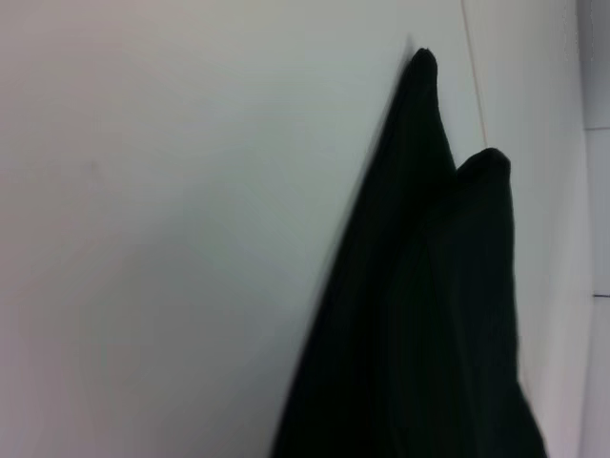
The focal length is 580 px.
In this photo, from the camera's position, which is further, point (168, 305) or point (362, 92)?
point (362, 92)

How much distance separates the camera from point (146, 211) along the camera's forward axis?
11.5 centimetres

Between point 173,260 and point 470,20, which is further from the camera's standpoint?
point 470,20

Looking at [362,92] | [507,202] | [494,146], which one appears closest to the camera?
[362,92]

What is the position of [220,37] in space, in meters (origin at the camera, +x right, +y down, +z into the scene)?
(-0.018, -0.045, 0.135)

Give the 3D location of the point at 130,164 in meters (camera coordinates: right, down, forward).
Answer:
(-0.032, -0.013, 0.111)

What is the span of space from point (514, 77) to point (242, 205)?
362mm

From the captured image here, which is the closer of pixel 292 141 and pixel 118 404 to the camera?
pixel 118 404

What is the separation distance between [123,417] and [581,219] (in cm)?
93.0

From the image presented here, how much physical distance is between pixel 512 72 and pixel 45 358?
0.415m

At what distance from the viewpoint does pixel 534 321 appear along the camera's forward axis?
534mm

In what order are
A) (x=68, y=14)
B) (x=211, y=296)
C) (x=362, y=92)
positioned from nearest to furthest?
(x=68, y=14)
(x=211, y=296)
(x=362, y=92)

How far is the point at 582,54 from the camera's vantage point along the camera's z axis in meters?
0.850

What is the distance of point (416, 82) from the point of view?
9.23 inches

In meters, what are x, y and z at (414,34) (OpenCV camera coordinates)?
(0.049, -0.084, 0.249)

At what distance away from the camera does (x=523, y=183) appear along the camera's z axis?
482 millimetres

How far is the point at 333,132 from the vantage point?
185 millimetres

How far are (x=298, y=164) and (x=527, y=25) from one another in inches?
15.81

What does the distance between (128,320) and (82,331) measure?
0.034ft

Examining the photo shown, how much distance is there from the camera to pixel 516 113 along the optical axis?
449 mm

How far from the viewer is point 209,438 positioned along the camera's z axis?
0.133 m

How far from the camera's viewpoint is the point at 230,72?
13.8cm

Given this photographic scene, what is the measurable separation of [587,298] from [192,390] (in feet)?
3.396
